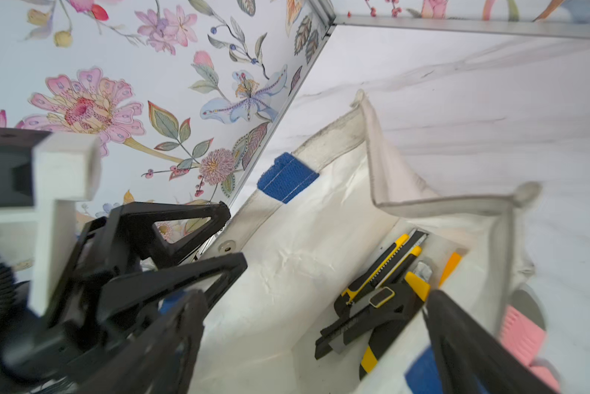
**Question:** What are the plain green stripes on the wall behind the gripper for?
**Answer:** The wall has a floral pattern, not plain green stripes.

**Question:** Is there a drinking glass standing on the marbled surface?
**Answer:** No, there is no drinking glass on the marbled surface.

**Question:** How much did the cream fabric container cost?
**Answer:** I can't tell its price from the photo.

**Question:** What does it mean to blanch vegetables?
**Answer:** Boil them briefly, then cool them quickly.

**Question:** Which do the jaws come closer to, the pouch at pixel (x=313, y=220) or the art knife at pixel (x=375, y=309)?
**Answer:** the pouch

